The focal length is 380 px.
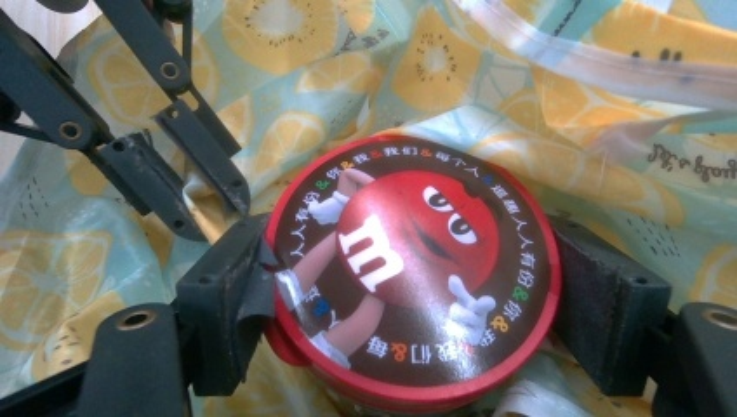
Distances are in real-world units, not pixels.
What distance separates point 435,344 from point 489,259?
0.021 m

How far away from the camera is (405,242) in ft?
0.263

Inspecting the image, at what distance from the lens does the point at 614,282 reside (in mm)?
68

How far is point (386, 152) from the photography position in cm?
9.1

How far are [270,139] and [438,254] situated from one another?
9.6cm

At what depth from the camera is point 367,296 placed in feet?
0.247

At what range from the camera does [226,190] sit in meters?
0.123

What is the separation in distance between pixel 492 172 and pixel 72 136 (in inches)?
4.70

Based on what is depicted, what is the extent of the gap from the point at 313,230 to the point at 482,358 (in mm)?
42

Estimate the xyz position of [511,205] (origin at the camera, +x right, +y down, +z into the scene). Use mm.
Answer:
(33, -1, 87)

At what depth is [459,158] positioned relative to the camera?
0.093m

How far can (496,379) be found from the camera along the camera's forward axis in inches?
2.68

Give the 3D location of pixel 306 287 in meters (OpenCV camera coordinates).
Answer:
(-0.012, 0.016, 0.077)

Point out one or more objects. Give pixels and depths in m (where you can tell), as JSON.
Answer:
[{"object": "lid", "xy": [409, 268], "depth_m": 0.078}, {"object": "bag", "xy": [590, 66]}]

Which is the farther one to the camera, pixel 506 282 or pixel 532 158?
pixel 532 158

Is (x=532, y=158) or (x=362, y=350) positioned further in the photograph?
(x=532, y=158)

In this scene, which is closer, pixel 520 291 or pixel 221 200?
pixel 520 291

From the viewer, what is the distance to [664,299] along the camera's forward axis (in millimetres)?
65
